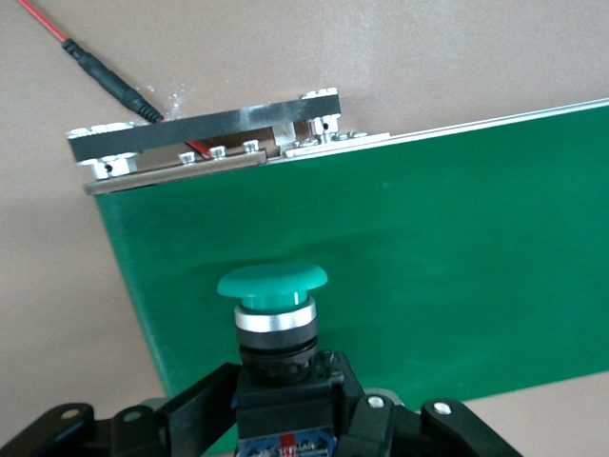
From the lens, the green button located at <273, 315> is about 122 mm away.
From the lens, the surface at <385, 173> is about 164 mm away.
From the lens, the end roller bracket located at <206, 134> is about 163 mm away.
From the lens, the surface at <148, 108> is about 206 mm away.
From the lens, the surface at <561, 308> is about 194 mm away.
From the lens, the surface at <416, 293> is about 183 mm away.
